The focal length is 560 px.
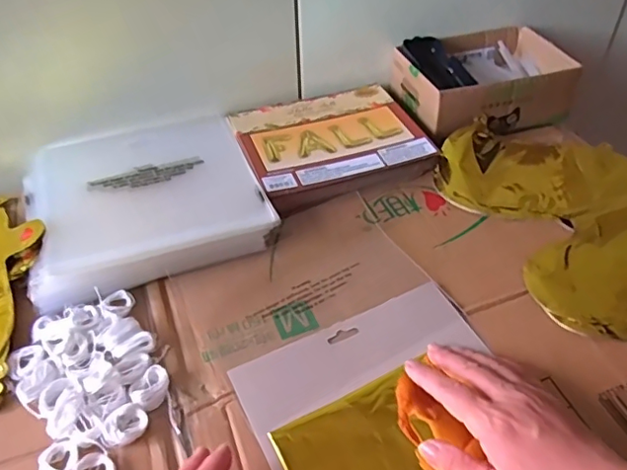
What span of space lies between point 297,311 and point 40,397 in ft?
0.681

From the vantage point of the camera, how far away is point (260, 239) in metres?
0.533

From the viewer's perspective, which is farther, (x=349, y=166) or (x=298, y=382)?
(x=349, y=166)

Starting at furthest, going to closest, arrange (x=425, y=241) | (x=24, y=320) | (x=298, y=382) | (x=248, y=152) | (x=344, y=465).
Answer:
(x=248, y=152), (x=425, y=241), (x=24, y=320), (x=298, y=382), (x=344, y=465)

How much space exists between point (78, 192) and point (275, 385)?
299 mm

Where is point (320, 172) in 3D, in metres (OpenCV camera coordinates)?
(0.007, -0.065, 0.585)

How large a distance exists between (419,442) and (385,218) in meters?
0.240

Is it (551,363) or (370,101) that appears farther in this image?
(370,101)

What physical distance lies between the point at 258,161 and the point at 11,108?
0.916 feet

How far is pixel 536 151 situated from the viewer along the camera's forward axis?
2.108 feet

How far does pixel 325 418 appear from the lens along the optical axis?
0.397 m

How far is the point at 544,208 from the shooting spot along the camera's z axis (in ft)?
1.874

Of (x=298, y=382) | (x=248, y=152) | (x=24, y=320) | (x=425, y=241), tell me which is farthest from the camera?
(x=248, y=152)

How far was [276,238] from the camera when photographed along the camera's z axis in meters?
0.552

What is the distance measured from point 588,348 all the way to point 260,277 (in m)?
0.283

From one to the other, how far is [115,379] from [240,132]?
318 millimetres

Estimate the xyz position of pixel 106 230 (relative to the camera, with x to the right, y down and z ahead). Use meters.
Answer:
(-0.195, -0.004, 0.527)

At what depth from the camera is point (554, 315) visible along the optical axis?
473 mm

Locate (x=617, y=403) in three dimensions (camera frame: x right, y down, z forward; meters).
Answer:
(0.226, 0.125, 0.418)

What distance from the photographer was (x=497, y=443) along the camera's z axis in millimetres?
346

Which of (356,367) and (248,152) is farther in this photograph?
(248,152)

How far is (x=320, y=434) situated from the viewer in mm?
390

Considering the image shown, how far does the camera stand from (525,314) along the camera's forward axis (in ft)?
1.561
